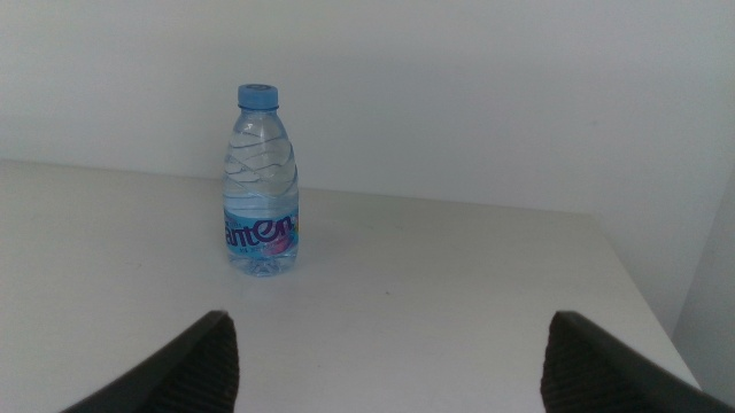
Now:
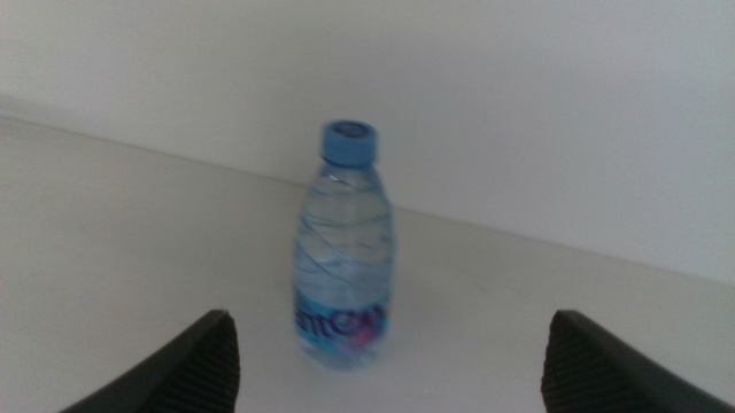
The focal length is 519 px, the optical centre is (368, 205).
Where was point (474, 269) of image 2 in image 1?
[363, 217]
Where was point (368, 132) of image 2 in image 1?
[271, 88]
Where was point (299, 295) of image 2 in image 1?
[228, 216]
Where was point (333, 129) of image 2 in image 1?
[245, 86]
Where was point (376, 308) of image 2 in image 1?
[288, 221]
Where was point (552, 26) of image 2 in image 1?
[394, 33]
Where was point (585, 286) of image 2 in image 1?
[444, 220]
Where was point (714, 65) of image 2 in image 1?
[502, 52]
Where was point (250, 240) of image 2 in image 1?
[181, 212]
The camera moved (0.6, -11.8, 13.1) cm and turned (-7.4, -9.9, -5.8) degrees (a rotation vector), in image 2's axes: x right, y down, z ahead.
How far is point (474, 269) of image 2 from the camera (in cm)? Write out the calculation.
In image 1: (363, 217)
Lens distortion: small
Corrected for the turn = (363, 217) rotated by (7.4, 9.9, 5.8) degrees = (456, 153)
Disparity in y = 153 - 269 = -116 px
Pixels from centre = 153 - 205 = -52 px
Depth = (focal length * move down - pixels from centre * move ahead) / disparity = (519 * (-11.8) - (-52) * 13.1) / (-116) = (-6124.2 - (-681.2)) / (-116) = -5443 / (-116) = 46.9 cm
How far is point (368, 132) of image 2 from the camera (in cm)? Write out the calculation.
In image 1: (271, 88)
Lens distortion: small
Corrected for the turn = (271, 88) rotated by (7.4, 9.9, 5.8) degrees = (376, 12)
Disparity in y = 12 - 132 = -120 px
Pixels from centre = 12 - 205 = -193 px
Depth = (focal length * move down - pixels from centre * move ahead) / disparity = (519 * (-11.8) - (-193) * 13.1) / (-120) = (-6124.2 - (-2528.3)) / (-120) = -3595.9 / (-120) = 30.0 cm
